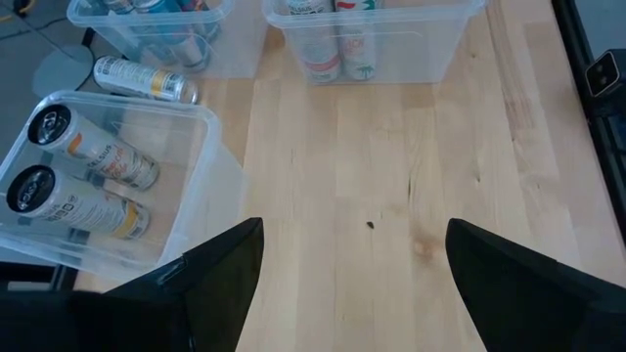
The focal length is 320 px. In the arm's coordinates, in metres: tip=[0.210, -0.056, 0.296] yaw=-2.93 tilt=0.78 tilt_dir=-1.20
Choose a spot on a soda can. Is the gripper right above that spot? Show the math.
Soda can: pixel (51, 197)
Where the gripper would land: (363, 295)
Error right in the picture ~ -0.311 m
Error up in the picture ~ 0.086 m
Picture right, in the arm's axes = (cos(yaw), sin(yaw)) = (cos(-2.93), sin(-2.93)) = (-0.978, -0.210)
Picture up, in the arm's axes = (-sin(yaw), cos(yaw)) = (0.210, -0.978)
Move = error right * picture right + error up * picture up = -0.311 * (-0.978, -0.210) + 0.086 * (0.210, -0.978) = (0.322, -0.019) m
Target = tip + move = (0.210, -0.056) + (0.322, -0.019) = (0.532, -0.075) m
Distance to move = sqrt(0.322**2 + (-0.019)**2) = 0.323 m
Lined up (within 0.02 m)? 0.323 >= 0.02, so no
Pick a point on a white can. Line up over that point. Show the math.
White can: pixel (314, 40)
Where the gripper would land: (363, 295)
Error right in the picture ~ -0.042 m
Error up in the picture ~ 0.296 m
Picture right, in the arm's axes = (cos(yaw), sin(yaw)) = (cos(-2.93), sin(-2.93)) = (-0.978, -0.210)
Picture up, in the arm's axes = (-sin(yaw), cos(yaw)) = (0.210, -0.978)
Move = error right * picture right + error up * picture up = -0.042 * (-0.978, -0.210) + 0.296 * (0.210, -0.978) = (0.103, -0.281) m
Target = tip + move = (0.210, -0.056) + (0.103, -0.281) = (0.313, -0.337) m
Distance to move = sqrt(0.103**2 + (-0.281)**2) = 0.299 m
Lined up before moving (within 0.02 m)? 0.299 >= 0.02, so no
